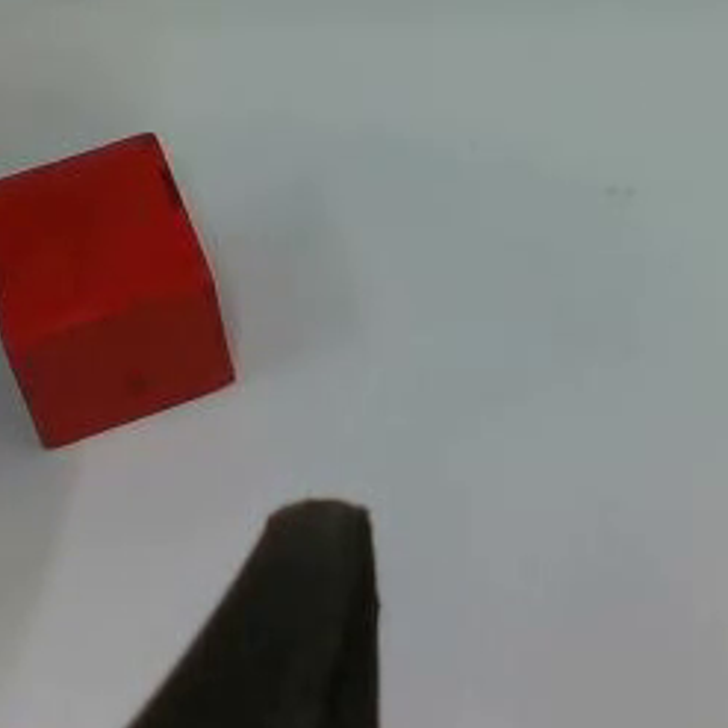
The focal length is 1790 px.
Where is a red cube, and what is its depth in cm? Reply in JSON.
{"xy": [98, 290], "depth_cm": 41.1}
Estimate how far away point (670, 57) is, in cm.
51.5
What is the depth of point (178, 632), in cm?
40.8
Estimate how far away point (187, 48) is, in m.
0.524
